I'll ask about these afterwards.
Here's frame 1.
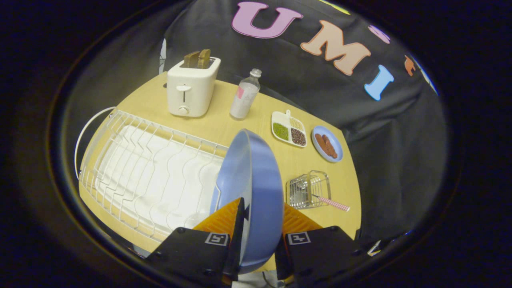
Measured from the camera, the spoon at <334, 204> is 236 mm away.
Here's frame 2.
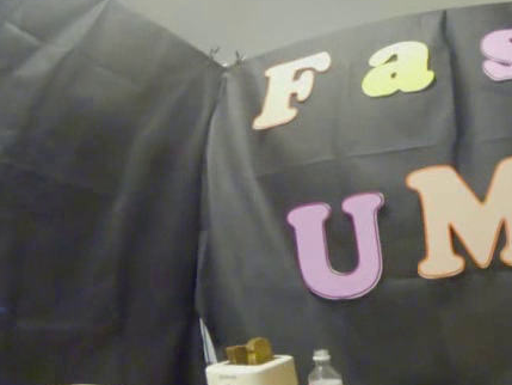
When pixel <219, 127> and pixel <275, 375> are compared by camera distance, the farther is pixel <219, 127>.
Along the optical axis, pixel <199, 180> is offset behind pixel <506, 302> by 658 mm.
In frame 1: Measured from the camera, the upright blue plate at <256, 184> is 90 mm away.
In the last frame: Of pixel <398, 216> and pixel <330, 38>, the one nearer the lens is pixel <398, 216>.
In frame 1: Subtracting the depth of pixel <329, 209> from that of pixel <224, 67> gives 206 mm.
